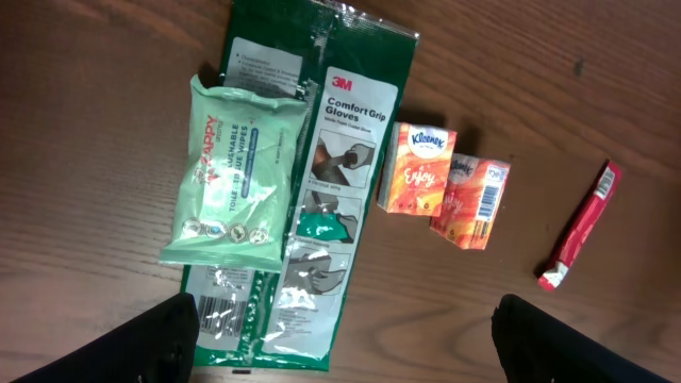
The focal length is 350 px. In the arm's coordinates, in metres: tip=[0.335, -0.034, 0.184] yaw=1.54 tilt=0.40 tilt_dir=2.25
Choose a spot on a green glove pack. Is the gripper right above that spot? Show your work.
Green glove pack: at (317, 53)
Spot straight below the gripper: (273, 195)
Gap right in the image ≈ 0.038 m
Gap up in the image ≈ 0.101 m
Image right, in the arm's axes = (cos(yaw), sin(yaw)) = (cos(1.54), sin(1.54)) = (0.031, 1.000)
Image up, in the arm's axes = (-sin(yaw), cos(yaw)) = (-1.000, 0.031)
Move = gap right * image right + gap up * image up = 0.038 * (0.031, 1.000) + 0.101 * (-1.000, 0.031) = (-0.100, 0.041) m
New position = tip + move = (0.335, -0.034) + (-0.100, 0.041) = (0.235, 0.007) m
Length of the move = sqrt((-0.100)^2 + 0.041^2) = 0.108 m
Lined up (within 0.02 m)? 0.108 >= 0.02, so no
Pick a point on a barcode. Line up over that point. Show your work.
Barcode: at (220, 312)
Spot straight below the gripper: (273, 195)
Gap right in the image ≈ -0.042 m
Gap up in the image ≈ -0.097 m
Image right, in the arm's axes = (cos(yaw), sin(yaw)) = (cos(1.54), sin(1.54)) = (0.031, 1.000)
Image up, in the arm's axes = (-sin(yaw), cos(yaw)) = (-1.000, 0.031)
Move = gap right * image right + gap up * image up = -0.042 * (0.031, 1.000) + (-0.097) * (-1.000, 0.031) = (0.096, -0.045) m
New position = tip + move = (0.335, -0.034) + (0.096, -0.045) = (0.431, -0.079) m
Length of the move = sqrt(0.096^2 + (-0.045)^2) = 0.106 m
Lined up before the move (within 0.02 m)? 0.106 >= 0.02, so no
